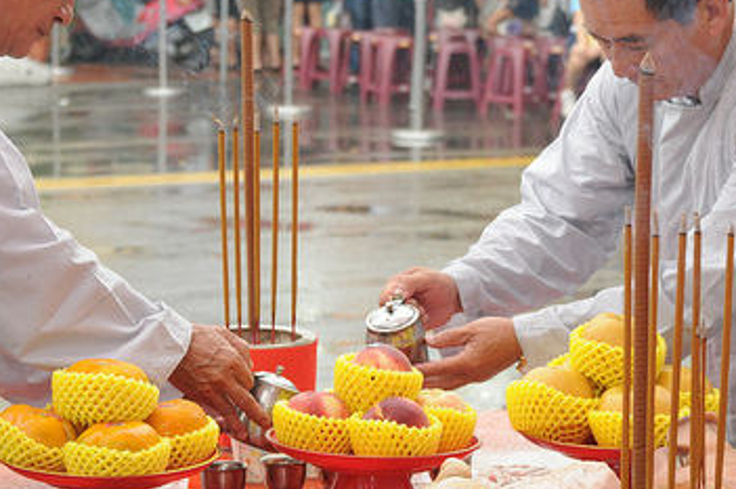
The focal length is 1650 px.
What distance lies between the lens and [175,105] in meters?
13.4

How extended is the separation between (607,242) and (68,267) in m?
1.14

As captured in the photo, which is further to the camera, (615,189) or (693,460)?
(615,189)

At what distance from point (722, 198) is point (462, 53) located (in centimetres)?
1111

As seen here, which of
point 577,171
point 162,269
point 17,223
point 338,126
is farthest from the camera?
point 338,126

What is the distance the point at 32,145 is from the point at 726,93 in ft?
30.6

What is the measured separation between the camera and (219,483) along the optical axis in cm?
220

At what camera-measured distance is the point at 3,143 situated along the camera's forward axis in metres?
2.23

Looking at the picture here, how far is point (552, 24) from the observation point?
13218 mm

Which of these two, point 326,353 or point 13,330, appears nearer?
point 13,330

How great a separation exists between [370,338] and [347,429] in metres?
0.39

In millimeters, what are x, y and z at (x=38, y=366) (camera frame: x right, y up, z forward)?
(-443, -164, 2217)

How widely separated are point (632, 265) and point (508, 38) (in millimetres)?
12040

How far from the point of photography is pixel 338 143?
11875 millimetres

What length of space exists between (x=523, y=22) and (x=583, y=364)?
11.4 meters

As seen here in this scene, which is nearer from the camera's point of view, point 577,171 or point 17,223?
point 17,223

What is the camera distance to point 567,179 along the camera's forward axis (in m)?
2.91

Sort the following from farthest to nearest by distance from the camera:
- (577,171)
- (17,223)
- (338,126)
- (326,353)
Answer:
(338,126)
(326,353)
(577,171)
(17,223)

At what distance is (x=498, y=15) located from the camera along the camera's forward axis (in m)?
13.3

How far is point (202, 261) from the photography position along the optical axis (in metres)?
7.55

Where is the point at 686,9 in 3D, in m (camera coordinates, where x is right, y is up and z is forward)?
(0.48, 0.35, 2.47)

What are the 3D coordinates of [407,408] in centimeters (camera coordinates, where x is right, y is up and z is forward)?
(5, -21, 208)

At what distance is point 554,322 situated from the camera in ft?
8.11
